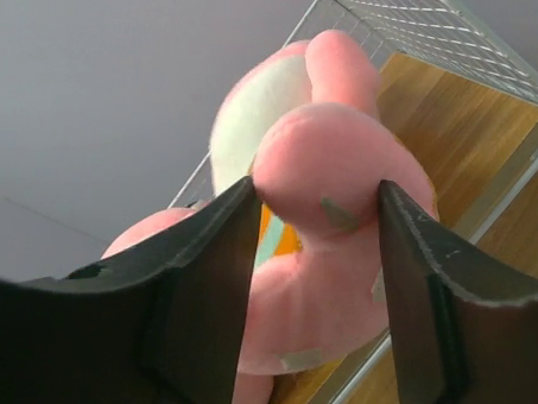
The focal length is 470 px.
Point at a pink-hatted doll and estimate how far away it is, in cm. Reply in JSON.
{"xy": [298, 125], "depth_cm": 14.9}
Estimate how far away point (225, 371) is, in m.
0.108
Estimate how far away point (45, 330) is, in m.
0.047
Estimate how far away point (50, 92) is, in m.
0.456
